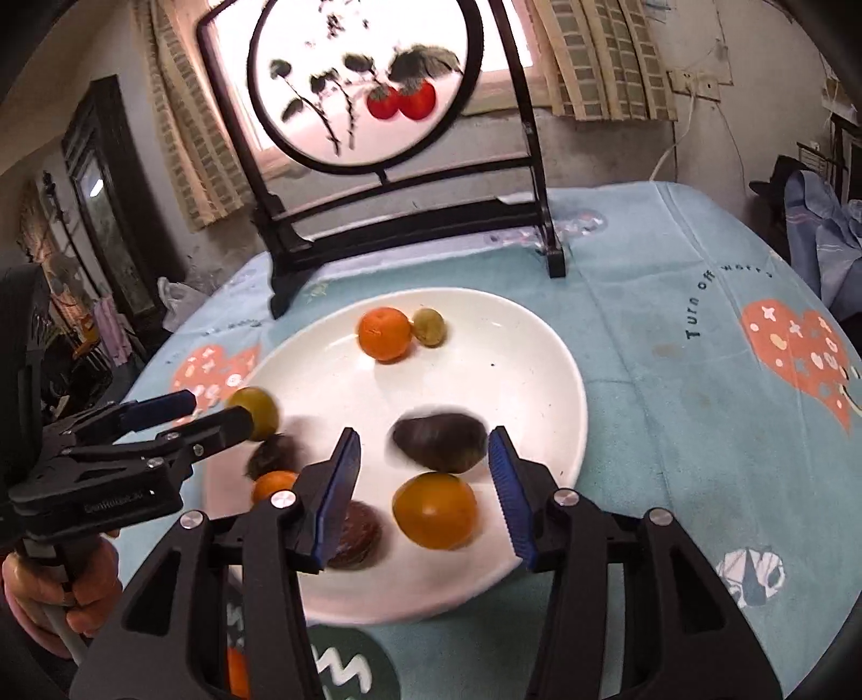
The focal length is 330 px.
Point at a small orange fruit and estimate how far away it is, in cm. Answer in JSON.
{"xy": [384, 331], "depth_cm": 25.2}
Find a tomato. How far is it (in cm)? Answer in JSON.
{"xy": [417, 100], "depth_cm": 26.0}
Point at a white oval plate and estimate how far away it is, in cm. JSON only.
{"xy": [504, 368], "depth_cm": 22.5}
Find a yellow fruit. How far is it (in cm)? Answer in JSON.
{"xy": [252, 399], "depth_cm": 19.8}
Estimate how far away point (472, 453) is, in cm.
15.5
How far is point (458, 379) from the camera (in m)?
0.23
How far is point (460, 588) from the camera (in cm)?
10.7
